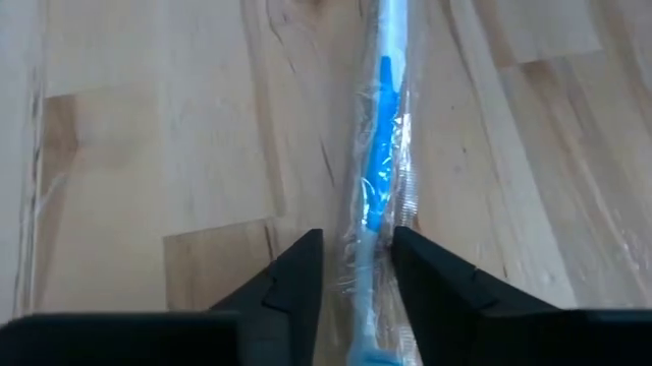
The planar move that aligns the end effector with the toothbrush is 0.002 m right and 0.003 m up.
